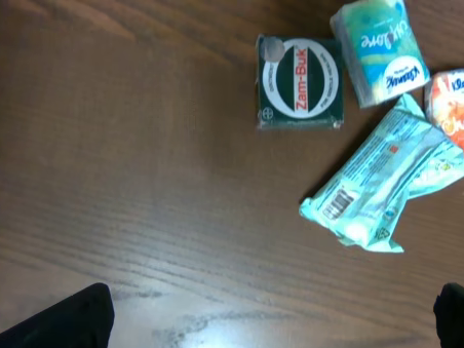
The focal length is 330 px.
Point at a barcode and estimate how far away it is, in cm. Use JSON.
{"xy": [344, 199], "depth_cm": 24.4}
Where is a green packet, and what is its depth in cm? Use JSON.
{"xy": [408, 162], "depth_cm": 24.1}
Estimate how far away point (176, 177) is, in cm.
25.2
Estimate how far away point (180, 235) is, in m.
0.254
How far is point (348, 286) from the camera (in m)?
0.274
